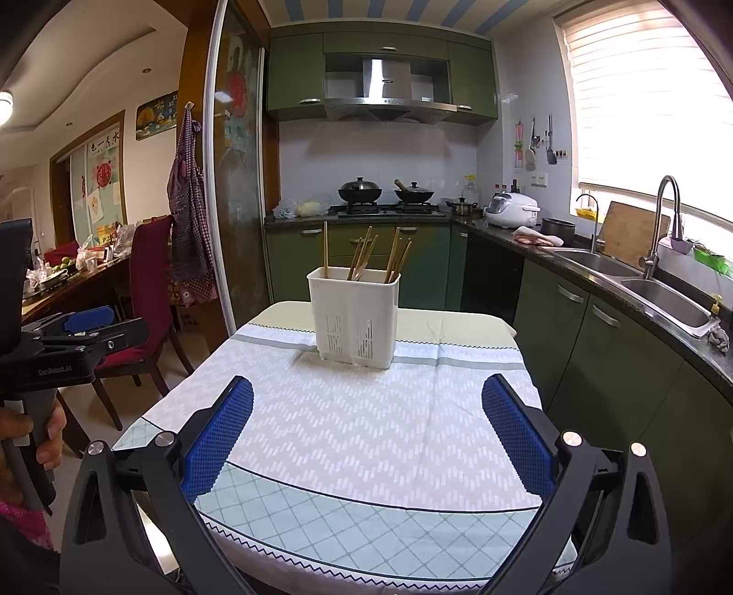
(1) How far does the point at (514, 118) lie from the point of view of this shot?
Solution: It's about 157.6 centimeters away.
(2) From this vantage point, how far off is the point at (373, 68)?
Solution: Roughly 157.7 centimeters.
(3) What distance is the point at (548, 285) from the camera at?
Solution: 88.5 centimeters from the camera.
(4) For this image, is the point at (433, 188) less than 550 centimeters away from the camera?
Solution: yes
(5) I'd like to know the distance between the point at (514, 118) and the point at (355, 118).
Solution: The distance is about 125.5 centimeters.
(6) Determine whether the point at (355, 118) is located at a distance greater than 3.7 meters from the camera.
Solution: no
